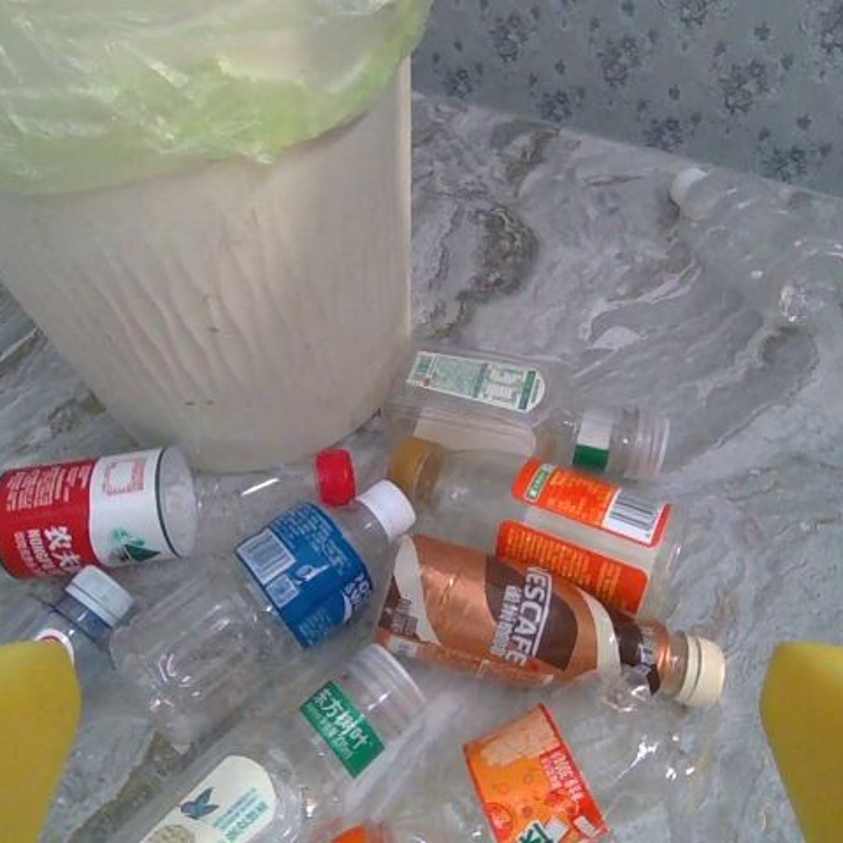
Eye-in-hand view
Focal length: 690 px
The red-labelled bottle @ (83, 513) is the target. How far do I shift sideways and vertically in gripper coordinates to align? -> In gripper coordinates, pointing the fingers straight at the red-labelled bottle @ (83, 513) calls for a shift of 17.3 centimeters left and 12.6 centimeters down.
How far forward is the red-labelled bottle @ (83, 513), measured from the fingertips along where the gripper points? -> 23.2 centimeters along the approach axis.
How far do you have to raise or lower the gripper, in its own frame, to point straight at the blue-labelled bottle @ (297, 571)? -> The up/down move of the end effector in its own frame that lines it up with the blue-labelled bottle @ (297, 571) is 13.4 centimeters down.
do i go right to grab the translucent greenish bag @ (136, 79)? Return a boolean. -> false
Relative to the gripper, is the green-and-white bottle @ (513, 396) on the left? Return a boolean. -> false
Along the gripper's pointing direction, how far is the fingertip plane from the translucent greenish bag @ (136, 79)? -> 16.6 centimeters.
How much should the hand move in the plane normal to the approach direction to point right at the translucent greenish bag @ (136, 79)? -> The gripper should go 8.7 centimeters left and 7.6 centimeters up.
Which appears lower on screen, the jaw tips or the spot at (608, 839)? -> In the frame, the spot at (608, 839) appears lower than the jaw tips.
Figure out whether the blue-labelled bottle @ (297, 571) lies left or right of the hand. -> Left, judging by the image.
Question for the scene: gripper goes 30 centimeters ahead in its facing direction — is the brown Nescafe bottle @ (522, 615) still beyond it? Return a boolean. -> false
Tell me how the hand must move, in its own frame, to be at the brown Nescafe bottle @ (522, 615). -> Using the gripper's own axes, the move from the fingertips to the brown Nescafe bottle @ (522, 615) is 4.9 centimeters right, 14.3 centimeters down and 17.7 centimeters forward.
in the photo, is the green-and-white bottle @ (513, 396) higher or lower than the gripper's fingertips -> The green-and-white bottle @ (513, 396) is higher in the photo.
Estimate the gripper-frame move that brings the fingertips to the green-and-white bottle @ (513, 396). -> The hand-frame displacement from the fingertips to the green-and-white bottle @ (513, 396) is 5.5 centimeters right, 8.1 centimeters down and 28.7 centimeters forward.
